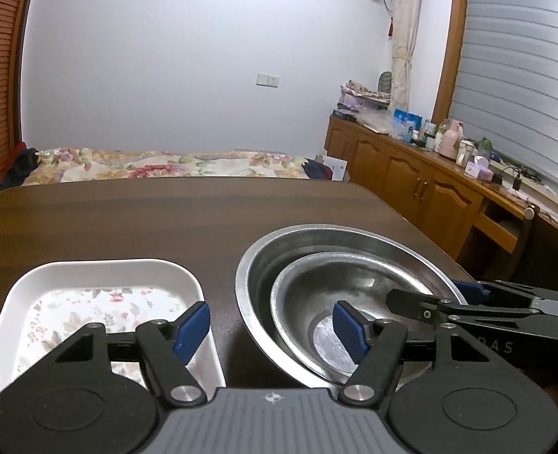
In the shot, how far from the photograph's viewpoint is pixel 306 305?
20.5cm

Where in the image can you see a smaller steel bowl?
[335,293]

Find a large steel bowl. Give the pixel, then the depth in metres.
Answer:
(351,236), 0.237 metres

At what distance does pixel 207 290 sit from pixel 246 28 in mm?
2186

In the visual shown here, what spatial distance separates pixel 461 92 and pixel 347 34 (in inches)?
41.27

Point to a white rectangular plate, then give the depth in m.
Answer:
[87,313], 0.173 m

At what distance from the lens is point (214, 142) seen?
7.153 ft

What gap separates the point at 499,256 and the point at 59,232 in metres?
1.732

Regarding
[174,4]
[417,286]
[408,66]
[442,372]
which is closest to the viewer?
[442,372]

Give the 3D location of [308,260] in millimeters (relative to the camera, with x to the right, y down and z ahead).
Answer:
(21, 25, 214)

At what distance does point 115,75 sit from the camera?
65.01 inches

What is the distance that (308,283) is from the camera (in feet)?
0.692

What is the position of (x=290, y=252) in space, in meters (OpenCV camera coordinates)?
(0.009, 0.019, 0.218)

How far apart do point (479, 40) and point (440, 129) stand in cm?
76.5

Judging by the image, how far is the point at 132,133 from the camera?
6.275 feet

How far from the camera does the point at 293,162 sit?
1.554 metres

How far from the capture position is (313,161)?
62.96 inches

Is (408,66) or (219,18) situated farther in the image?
(408,66)

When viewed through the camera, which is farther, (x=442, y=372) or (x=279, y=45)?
(x=279, y=45)

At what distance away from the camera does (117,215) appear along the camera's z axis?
0.325 metres

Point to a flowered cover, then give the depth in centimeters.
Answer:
(173,163), 130.7 centimeters
